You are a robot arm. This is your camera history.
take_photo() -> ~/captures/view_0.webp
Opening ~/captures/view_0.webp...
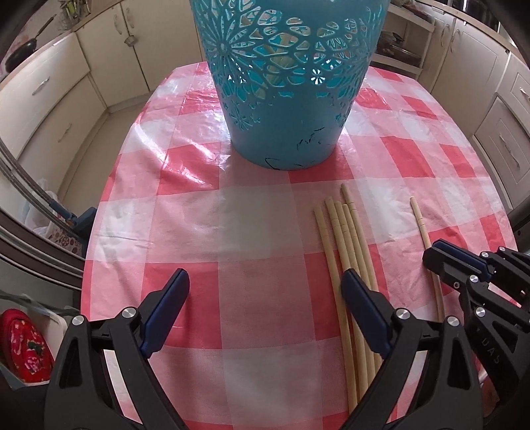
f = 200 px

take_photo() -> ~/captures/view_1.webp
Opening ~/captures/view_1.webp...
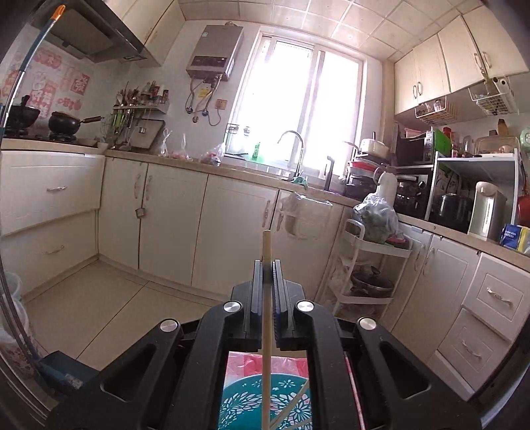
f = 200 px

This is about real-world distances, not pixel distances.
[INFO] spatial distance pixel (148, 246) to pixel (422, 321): 1.52 m
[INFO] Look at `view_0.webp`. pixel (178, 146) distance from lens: 0.18 m
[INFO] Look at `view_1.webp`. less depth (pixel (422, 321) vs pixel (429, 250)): pixel (422, 321)
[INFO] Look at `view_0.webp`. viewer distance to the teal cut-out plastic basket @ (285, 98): 0.10 m
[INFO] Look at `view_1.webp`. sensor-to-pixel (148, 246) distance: 1.06 m
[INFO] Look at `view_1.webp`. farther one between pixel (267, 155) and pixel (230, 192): pixel (267, 155)
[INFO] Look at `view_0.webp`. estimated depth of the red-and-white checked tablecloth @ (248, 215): 0.14 m
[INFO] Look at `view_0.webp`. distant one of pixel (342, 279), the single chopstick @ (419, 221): the single chopstick @ (419, 221)
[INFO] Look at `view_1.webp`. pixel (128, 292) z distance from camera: 0.94 m
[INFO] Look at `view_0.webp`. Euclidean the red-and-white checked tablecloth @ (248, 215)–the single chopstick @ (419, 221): 0.14 m
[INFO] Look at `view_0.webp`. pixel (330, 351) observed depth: 0.10 m
